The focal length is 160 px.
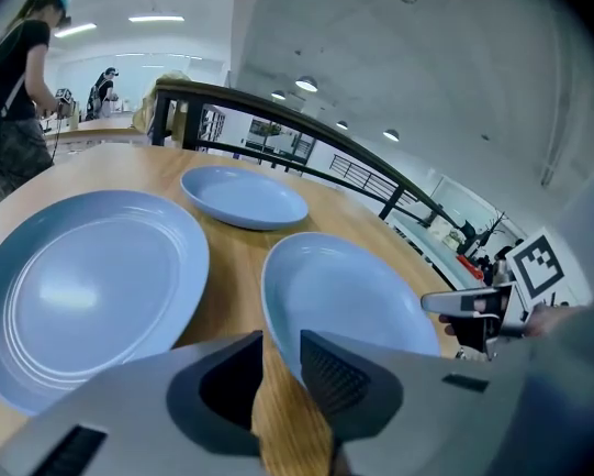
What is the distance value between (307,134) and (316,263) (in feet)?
2.464

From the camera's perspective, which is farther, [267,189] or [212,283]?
[267,189]

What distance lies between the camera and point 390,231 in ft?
2.055

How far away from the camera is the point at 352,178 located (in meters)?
6.565

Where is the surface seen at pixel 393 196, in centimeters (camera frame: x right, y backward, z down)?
(75.4, -120.4, -33.0)

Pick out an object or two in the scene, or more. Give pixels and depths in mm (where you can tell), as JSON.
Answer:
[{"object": "standing person", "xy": [12, 87]}, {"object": "light wooden table", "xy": [226, 269], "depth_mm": 173}]

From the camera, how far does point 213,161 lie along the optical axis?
480mm

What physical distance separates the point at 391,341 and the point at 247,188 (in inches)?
15.00

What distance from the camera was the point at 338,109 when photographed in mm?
5322

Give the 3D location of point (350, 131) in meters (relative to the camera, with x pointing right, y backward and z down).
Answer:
(2.134, -5.817, -4.139)

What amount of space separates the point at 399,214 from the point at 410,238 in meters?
0.321

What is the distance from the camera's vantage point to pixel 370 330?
15.9 centimetres

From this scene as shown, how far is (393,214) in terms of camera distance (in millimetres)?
1198

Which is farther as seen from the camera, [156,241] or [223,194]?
[223,194]

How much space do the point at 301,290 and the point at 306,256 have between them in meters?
0.045

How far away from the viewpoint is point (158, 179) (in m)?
0.266

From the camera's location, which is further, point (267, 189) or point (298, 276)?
point (267, 189)

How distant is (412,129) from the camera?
4.019 m
